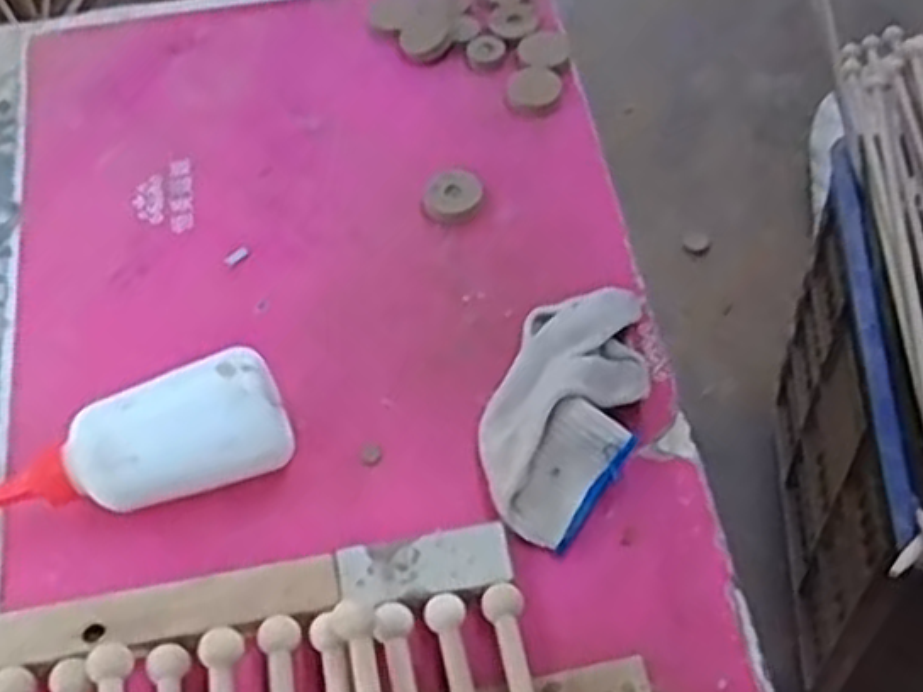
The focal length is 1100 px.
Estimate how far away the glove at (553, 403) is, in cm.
56.8
